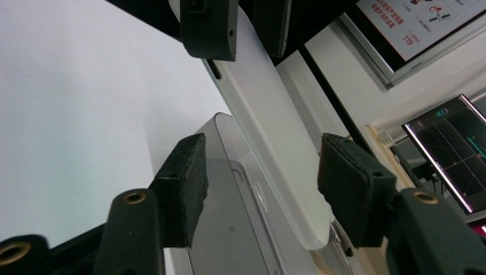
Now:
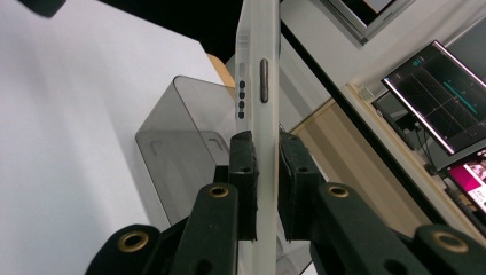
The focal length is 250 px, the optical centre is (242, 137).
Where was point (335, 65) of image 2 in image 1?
[357, 105]
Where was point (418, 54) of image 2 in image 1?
[443, 105]
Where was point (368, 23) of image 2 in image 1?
[395, 69]
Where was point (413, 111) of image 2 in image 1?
[431, 162]
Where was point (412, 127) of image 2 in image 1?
[428, 177]
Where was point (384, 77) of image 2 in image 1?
[405, 123]
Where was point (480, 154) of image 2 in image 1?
out of view
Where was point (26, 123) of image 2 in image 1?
[78, 138]
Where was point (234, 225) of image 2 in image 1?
on the gripper
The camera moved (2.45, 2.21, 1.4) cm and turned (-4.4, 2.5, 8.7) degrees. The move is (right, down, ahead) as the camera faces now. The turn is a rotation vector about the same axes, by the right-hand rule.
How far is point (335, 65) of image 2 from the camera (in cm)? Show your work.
In image 1: (357, 105)
Lens distortion: small
Without the rotation = (357, 105) rotated by (4.4, -2.5, -8.7) degrees = (338, 70)
Parallax in y = 70 - 65 = 5 px, too small to triangulate
Estimated depth ~ 138.5 cm
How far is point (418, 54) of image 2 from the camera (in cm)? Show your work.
In image 1: (443, 105)
Lens distortion: small
Without the rotation = (443, 105) rotated by (4.4, -2.5, -8.7) degrees = (421, 58)
Parallax in y = 58 - 54 = 4 px, too small to triangulate
Estimated depth ~ 152.0 cm
